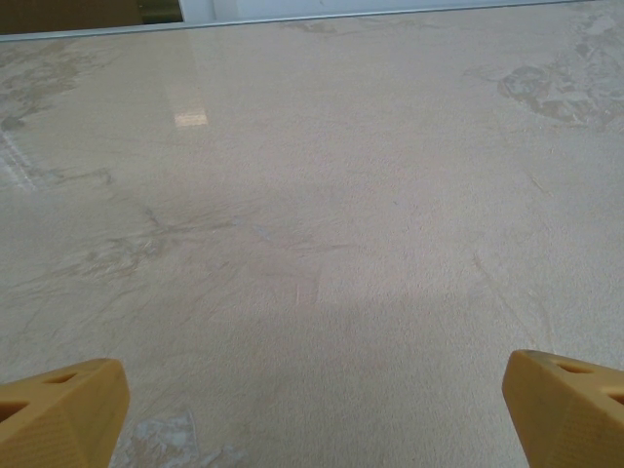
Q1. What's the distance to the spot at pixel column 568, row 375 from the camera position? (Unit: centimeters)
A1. 7.4 cm

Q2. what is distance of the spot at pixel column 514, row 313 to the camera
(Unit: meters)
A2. 0.174 m

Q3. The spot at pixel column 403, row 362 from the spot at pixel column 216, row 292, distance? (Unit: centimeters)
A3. 9.0 cm

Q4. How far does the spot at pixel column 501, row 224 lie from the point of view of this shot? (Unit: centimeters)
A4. 20.6 cm

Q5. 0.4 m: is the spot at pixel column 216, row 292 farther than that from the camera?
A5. no

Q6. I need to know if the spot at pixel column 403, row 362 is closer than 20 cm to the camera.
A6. yes

